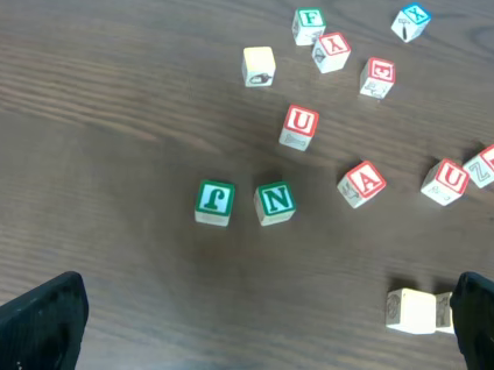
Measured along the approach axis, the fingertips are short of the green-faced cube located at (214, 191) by 215mm.
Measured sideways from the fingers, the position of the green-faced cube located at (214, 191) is 45mm to the left.
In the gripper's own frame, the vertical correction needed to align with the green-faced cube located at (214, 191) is 97mm down.
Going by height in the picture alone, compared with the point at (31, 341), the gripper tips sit higher.
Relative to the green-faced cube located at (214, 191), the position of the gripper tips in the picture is lower.
